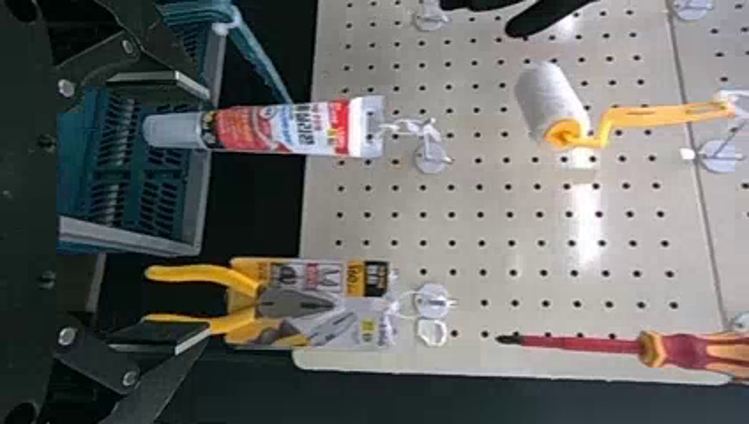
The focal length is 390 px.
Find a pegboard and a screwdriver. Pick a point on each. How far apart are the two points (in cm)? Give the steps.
Pegboard: at (557, 235), depth ≈ 37.8 cm
Screwdriver: at (714, 352), depth ≈ 25.4 cm
Difference across the image ≈ 8.4 cm
Depth difference = 37.8 - 25.4 = 12.4 cm
Total distance = √(difference across the image² + depth difference²) = √(8.4² + 12.4²) = 15.0 cm
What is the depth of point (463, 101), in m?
0.421
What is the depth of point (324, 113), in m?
0.321
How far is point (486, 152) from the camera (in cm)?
40.5
